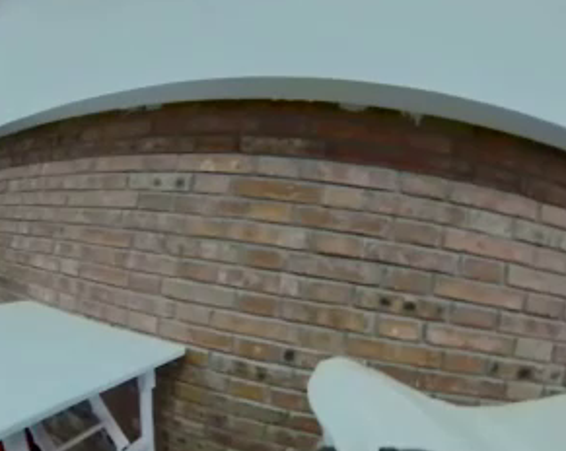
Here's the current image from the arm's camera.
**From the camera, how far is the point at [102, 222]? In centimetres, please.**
around 94.0 centimetres

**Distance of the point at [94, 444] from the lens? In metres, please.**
around 0.605 metres

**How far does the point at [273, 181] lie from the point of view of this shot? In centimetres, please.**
around 77.7 centimetres

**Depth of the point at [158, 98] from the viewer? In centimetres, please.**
around 83.7 centimetres

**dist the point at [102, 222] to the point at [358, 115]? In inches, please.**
around 32.8 inches

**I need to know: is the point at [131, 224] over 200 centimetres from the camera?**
no

